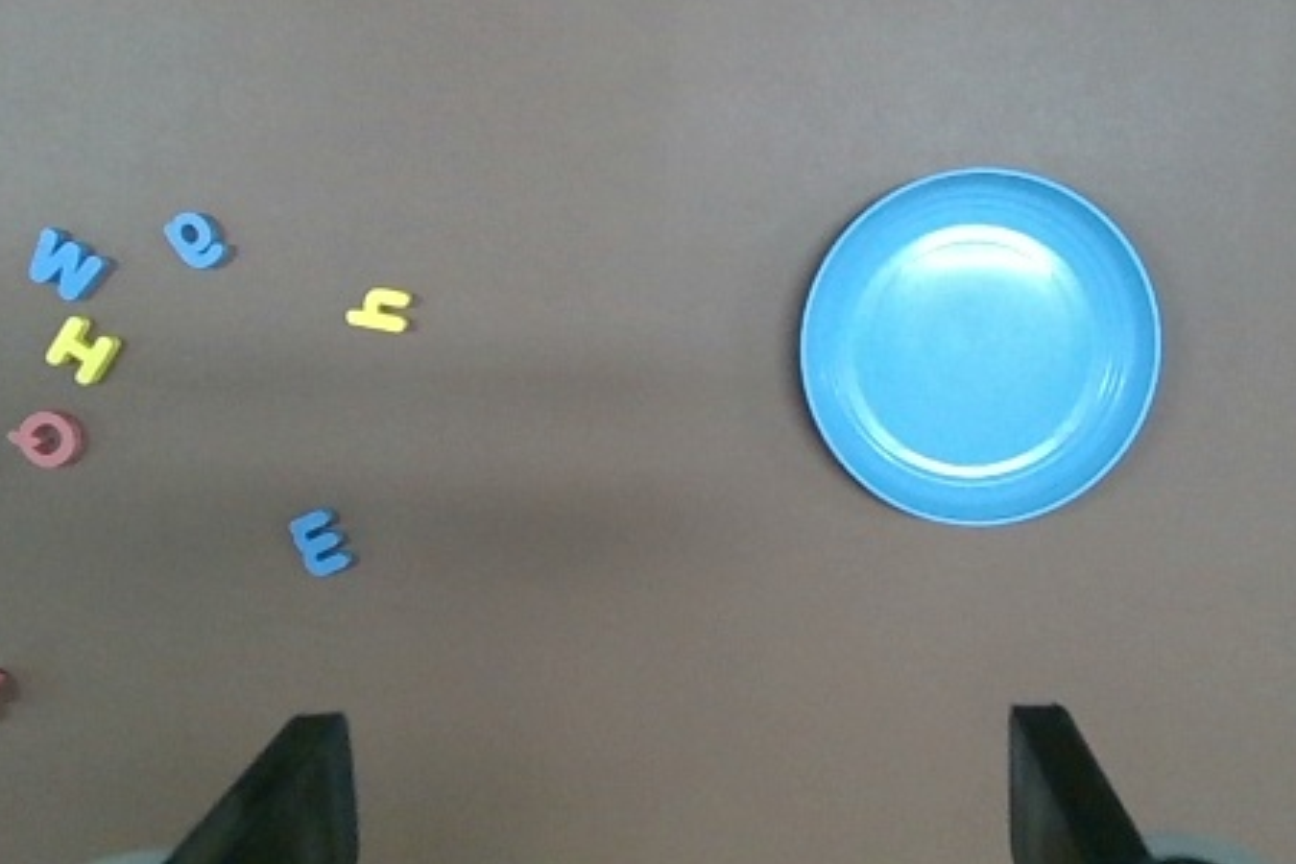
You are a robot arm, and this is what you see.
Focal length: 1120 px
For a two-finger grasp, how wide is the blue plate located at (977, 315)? About 0.196 m.
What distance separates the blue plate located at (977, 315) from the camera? About 0.625 m.
